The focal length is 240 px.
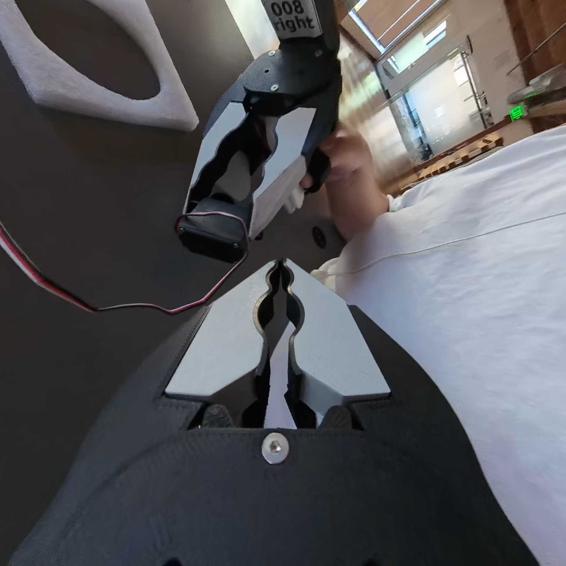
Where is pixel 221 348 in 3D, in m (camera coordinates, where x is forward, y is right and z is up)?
(0.078, -0.020, -0.021)

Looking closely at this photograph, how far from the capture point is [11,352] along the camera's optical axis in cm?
11.6

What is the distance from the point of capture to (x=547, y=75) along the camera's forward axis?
13.975 ft

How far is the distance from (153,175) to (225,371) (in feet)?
0.616

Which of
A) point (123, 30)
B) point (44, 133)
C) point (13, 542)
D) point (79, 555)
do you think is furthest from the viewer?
point (123, 30)

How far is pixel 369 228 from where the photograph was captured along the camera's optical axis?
0.305 m

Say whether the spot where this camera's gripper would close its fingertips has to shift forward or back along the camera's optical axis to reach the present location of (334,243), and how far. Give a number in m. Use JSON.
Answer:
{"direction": "forward", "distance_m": 0.234}

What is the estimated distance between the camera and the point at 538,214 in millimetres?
162

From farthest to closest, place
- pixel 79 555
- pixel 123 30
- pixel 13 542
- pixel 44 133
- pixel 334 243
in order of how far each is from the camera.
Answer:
pixel 334 243
pixel 123 30
pixel 44 133
pixel 13 542
pixel 79 555

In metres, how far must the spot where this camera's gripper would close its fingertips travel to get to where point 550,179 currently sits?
0.207

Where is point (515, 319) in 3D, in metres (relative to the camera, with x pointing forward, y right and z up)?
(0.133, 0.131, -0.020)

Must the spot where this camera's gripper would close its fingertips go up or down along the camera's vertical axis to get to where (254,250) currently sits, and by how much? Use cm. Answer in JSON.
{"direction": "up", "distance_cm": 2.0}

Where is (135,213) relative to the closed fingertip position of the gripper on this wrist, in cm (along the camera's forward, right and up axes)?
(2.2, -10.8, 3.7)

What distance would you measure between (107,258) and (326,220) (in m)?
0.311

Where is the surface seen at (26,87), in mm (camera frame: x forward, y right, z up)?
(144, -155, 119)

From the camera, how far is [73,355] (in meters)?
0.131

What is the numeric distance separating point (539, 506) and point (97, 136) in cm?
32.9

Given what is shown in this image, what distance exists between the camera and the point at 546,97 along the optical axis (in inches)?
185.90

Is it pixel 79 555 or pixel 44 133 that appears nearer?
pixel 79 555

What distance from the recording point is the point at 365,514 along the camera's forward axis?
0.136 feet

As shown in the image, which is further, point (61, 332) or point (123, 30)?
point (123, 30)

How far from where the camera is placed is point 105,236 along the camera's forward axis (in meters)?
0.157

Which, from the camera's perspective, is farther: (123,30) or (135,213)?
(123,30)

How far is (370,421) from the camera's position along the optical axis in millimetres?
58

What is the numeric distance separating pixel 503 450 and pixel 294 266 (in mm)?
131

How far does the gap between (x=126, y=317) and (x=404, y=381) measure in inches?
6.35

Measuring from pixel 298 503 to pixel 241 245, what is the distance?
130 mm
